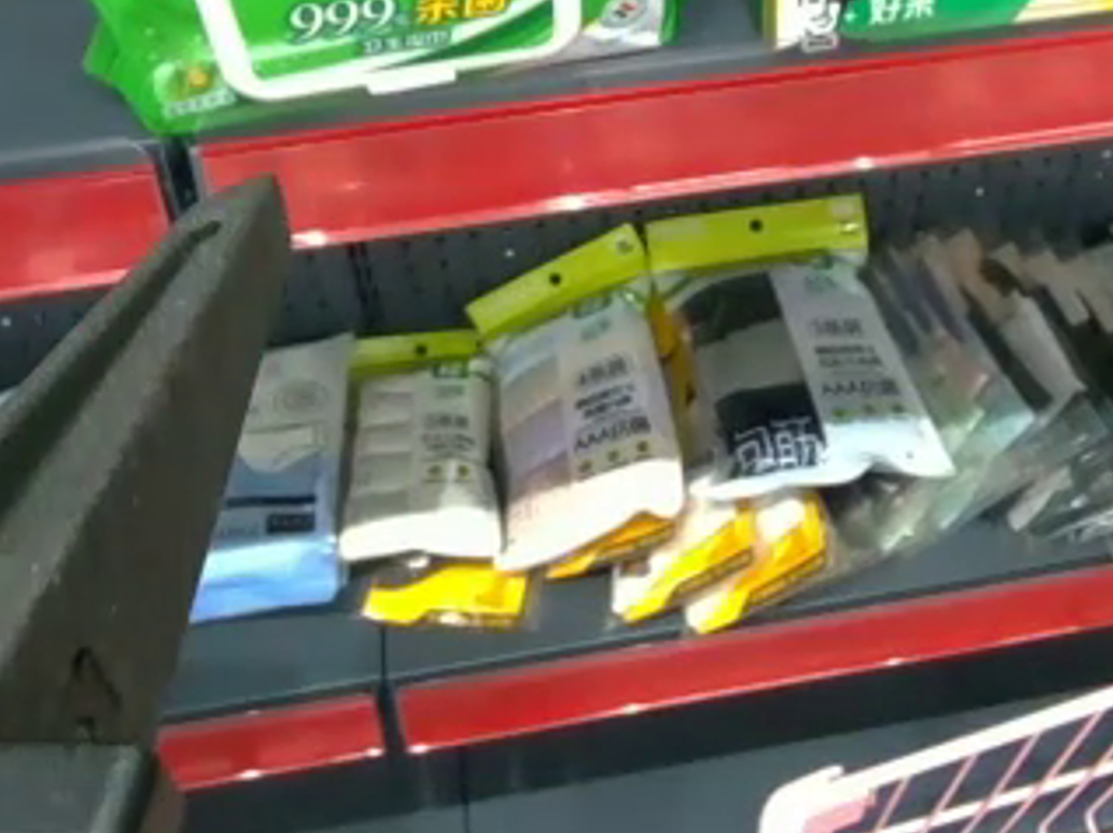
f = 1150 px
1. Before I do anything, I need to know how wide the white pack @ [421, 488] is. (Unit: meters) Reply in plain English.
I'd put it at 0.098 meters.
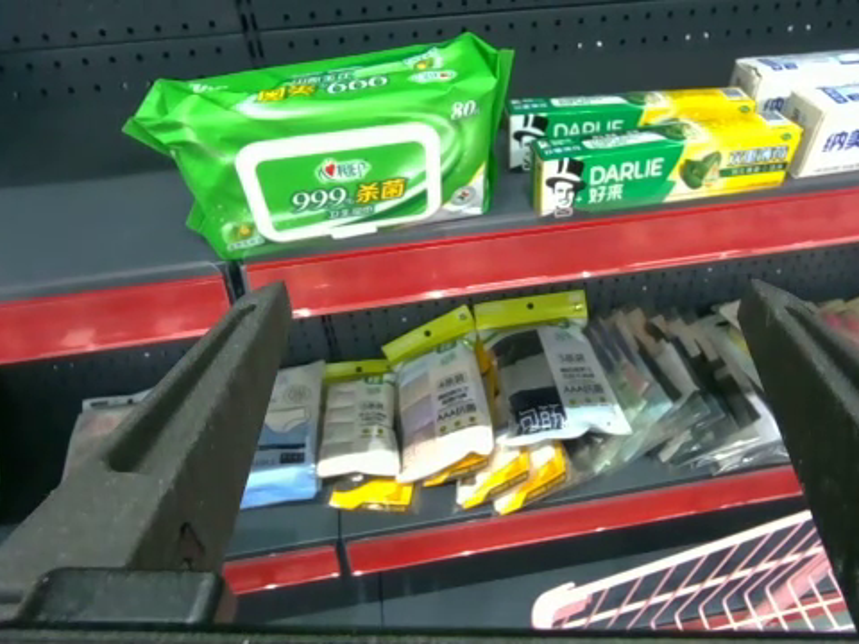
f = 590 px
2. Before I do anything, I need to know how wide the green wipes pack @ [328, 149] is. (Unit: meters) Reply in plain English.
I'd put it at 0.108 meters.
